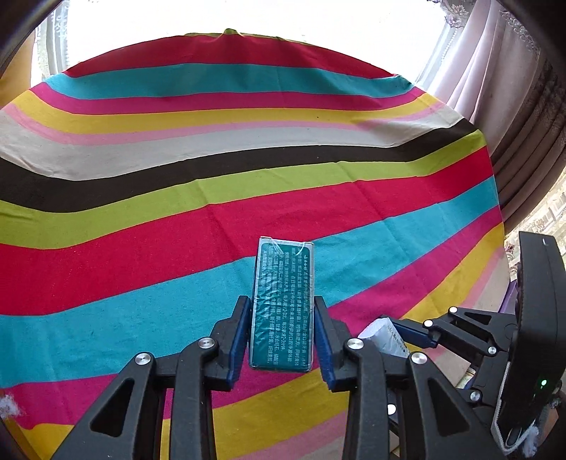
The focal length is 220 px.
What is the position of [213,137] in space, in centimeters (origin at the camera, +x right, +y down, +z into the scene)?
(-9.3, -15.1, 27.0)

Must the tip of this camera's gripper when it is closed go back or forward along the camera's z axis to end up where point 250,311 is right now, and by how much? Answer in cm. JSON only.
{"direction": "back", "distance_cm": 2.5}

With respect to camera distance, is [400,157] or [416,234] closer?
[416,234]

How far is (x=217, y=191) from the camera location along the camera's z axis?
0.22m

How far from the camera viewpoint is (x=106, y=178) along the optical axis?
0.631 ft

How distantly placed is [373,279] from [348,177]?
14.8 centimetres

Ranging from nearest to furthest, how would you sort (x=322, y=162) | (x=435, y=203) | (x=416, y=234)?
(x=416, y=234) < (x=322, y=162) < (x=435, y=203)

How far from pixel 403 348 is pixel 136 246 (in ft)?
0.78

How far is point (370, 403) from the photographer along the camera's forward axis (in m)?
0.05

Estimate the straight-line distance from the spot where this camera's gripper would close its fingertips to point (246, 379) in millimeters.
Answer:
66

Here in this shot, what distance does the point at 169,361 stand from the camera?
0.222 ft

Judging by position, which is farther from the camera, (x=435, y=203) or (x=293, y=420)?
(x=435, y=203)

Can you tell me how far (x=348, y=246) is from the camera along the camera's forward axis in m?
0.21

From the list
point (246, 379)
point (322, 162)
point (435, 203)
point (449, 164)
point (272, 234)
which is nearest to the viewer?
point (246, 379)

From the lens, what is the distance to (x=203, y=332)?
14.5 cm

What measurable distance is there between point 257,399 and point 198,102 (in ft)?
1.35

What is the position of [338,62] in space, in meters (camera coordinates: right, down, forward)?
(0.135, -0.418, 0.356)

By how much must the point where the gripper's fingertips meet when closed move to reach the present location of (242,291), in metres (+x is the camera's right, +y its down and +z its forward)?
(-0.029, 0.002, 0.038)

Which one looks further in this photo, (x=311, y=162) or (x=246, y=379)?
(x=311, y=162)

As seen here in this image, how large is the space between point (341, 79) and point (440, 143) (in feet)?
0.86

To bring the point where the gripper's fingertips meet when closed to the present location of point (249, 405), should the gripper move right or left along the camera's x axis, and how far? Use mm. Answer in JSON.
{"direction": "left", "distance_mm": 21}

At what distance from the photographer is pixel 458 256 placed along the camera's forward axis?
0.25 m

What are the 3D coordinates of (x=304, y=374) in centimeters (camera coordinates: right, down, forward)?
(1.9, 9.8, 14.3)

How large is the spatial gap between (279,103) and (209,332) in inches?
15.63

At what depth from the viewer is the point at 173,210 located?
19.5 cm

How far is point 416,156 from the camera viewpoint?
368 mm

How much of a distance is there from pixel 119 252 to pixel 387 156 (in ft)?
1.42
